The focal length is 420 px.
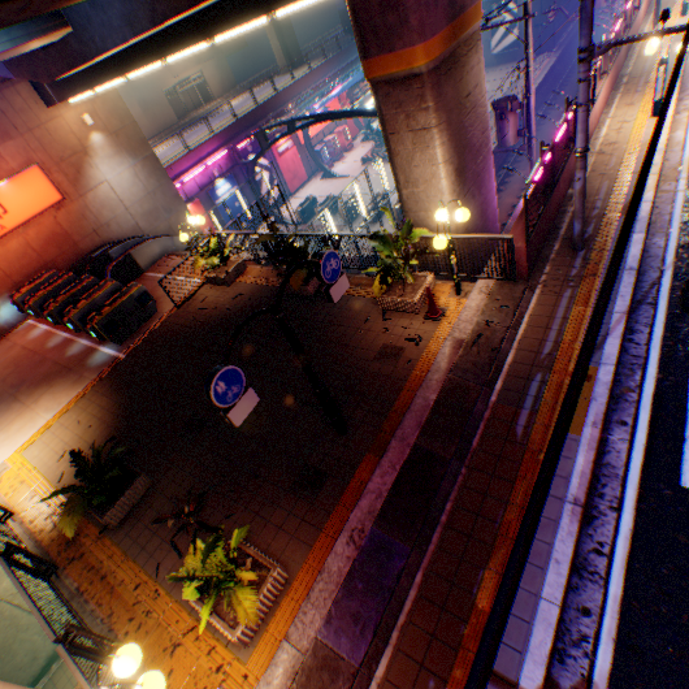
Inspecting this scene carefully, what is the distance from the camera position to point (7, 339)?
54.5 ft

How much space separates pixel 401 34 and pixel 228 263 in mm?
8840

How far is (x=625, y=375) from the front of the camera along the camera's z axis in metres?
7.51

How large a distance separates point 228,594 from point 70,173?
19504mm

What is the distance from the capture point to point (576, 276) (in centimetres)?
931

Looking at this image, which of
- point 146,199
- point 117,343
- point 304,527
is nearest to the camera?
point 304,527

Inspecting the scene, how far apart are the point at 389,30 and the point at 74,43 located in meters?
9.50

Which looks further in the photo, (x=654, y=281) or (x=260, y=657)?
(x=654, y=281)

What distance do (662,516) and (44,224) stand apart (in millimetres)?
22093

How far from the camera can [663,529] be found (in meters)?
5.80

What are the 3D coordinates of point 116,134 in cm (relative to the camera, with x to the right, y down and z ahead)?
(-1083, -996, 1904)

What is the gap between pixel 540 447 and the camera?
22.5 ft

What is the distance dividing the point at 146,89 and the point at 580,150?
162 ft

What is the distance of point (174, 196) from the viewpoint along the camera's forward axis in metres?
22.0

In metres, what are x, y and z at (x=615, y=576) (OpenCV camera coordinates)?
(3.50, 2.99, 5.61)

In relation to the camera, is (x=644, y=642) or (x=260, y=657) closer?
(x=644, y=642)

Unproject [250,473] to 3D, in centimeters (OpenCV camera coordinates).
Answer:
(-183, 249, 807)

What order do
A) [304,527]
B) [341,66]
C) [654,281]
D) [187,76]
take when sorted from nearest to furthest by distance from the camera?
[304,527]
[654,281]
[341,66]
[187,76]

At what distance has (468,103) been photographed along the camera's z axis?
9.39m

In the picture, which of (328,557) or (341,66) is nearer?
(328,557)

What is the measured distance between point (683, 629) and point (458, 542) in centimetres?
259

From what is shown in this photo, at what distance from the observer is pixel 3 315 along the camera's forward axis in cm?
1684

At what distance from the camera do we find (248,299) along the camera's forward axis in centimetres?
1275
